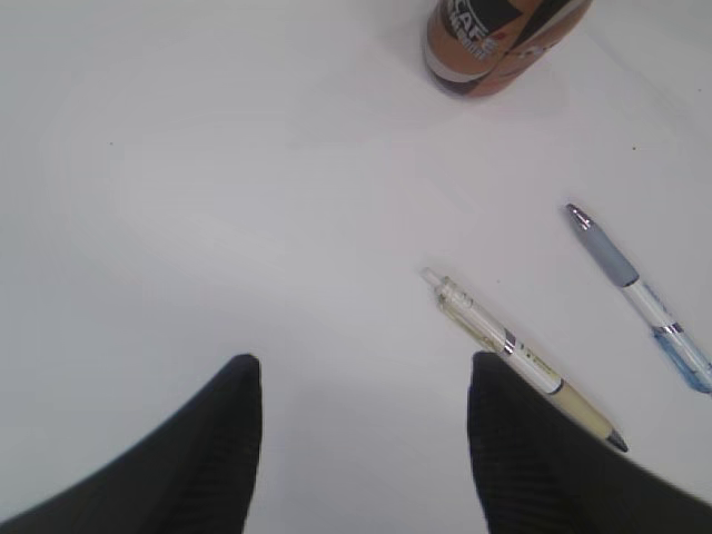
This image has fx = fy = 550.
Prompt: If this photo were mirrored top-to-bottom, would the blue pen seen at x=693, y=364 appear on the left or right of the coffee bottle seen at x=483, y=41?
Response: right

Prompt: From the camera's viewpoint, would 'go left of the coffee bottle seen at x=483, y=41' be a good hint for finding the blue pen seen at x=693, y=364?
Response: no

